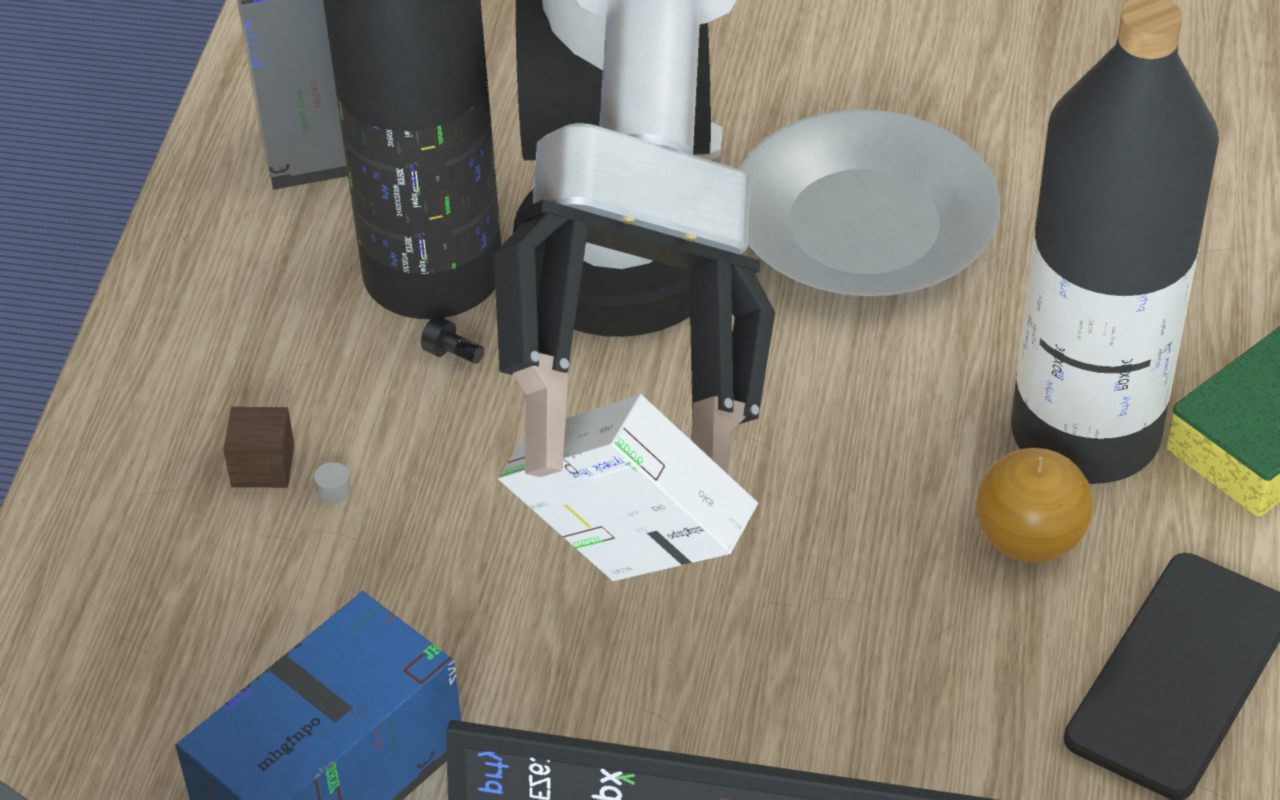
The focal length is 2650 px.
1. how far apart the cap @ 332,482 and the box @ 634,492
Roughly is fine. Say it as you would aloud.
Forty-three centimetres.
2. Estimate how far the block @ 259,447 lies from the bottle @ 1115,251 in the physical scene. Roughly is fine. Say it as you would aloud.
Forty-nine centimetres.
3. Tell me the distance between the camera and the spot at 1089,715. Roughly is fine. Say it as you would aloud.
One hundred forty centimetres.
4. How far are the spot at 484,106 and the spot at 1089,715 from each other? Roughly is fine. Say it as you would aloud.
Forty-nine centimetres.
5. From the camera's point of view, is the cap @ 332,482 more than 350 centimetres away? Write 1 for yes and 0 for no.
0
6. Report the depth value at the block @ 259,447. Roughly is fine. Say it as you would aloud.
One hundred fifty-one centimetres.
